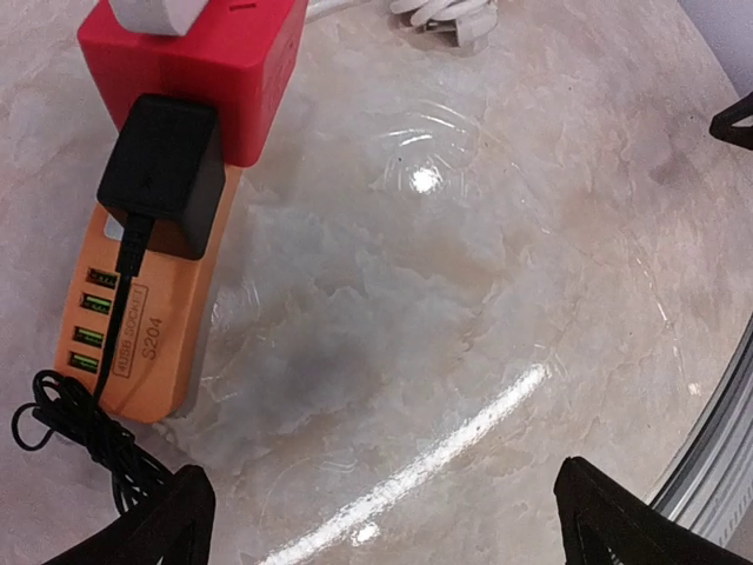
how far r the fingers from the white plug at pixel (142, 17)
Approximately 5.1 inches.
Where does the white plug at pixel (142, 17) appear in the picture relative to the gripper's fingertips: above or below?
Above.
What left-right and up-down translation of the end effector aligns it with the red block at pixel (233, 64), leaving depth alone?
1.5 inches left / 3.8 inches up.
